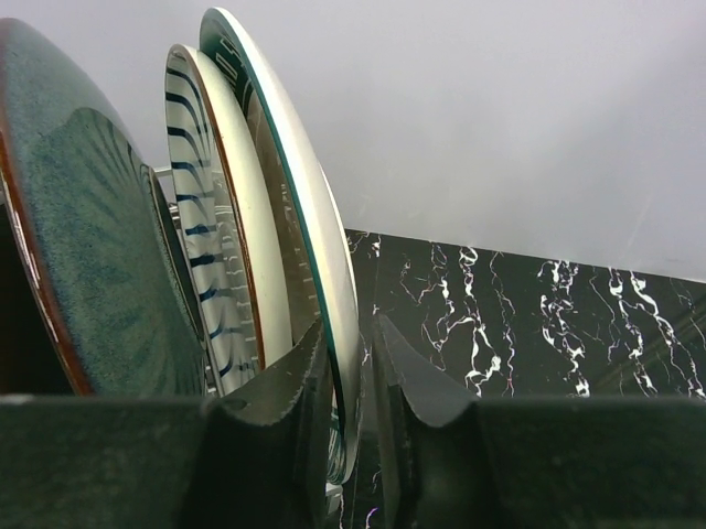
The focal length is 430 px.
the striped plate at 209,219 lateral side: left
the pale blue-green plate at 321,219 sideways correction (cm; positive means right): -0.8
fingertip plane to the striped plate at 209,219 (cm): 12.5
